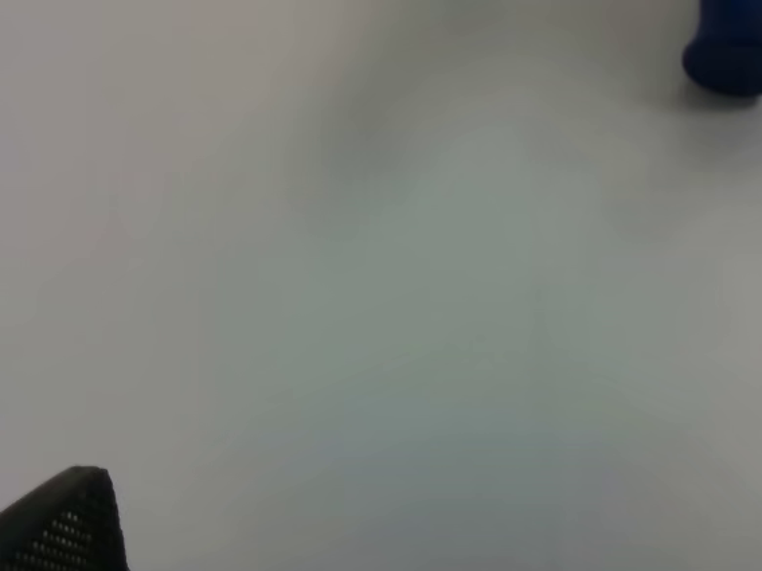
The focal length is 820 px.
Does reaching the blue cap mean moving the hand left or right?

right

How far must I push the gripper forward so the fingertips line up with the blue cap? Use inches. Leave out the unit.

10.7

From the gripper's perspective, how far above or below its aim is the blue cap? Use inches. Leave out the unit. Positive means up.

1.5

